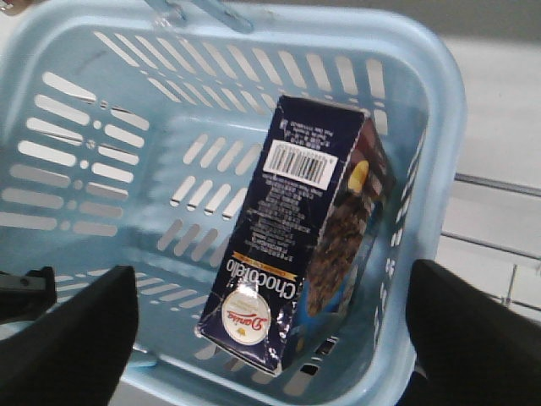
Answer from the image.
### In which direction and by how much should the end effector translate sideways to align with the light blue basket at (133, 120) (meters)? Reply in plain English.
The lateral move that lines the hand up with the light blue basket at (133, 120) is 0.118 meters to the left.

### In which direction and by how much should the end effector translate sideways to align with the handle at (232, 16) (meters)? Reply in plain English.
The lateral move that lines the hand up with the handle at (232, 16) is 0.018 meters to the left.

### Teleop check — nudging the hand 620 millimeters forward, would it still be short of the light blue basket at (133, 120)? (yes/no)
no

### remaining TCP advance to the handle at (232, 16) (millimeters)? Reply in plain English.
For the fingertips to be even with the handle at (232, 16), the arm must advance 131 millimeters.

